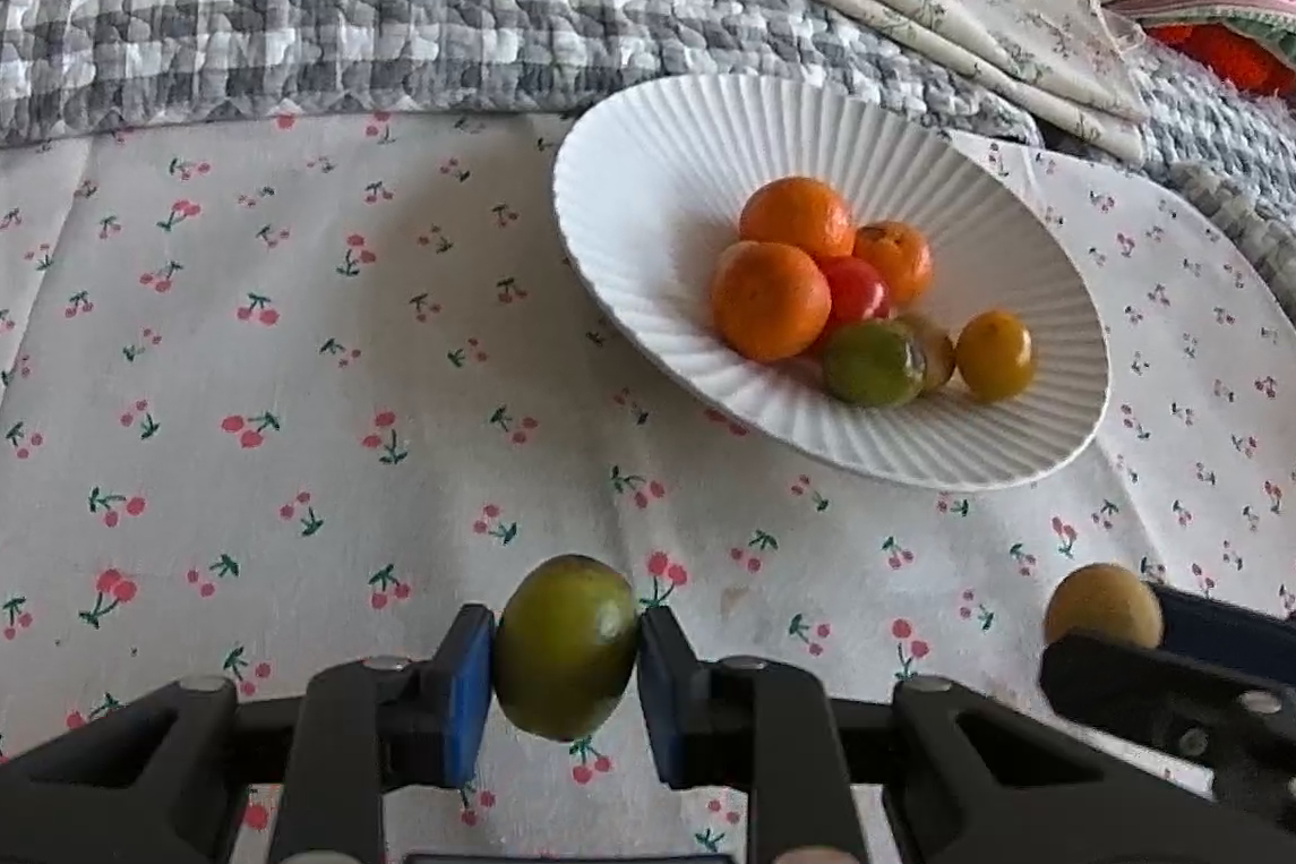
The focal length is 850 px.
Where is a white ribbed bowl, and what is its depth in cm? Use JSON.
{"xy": [657, 174], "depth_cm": 30.8}
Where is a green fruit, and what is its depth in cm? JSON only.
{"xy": [563, 655], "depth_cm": 13.3}
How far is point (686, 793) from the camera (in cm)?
19.4
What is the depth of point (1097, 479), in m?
0.284
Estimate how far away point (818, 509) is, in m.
0.255
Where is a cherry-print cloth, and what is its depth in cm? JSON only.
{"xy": [27, 439], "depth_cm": 22.3}
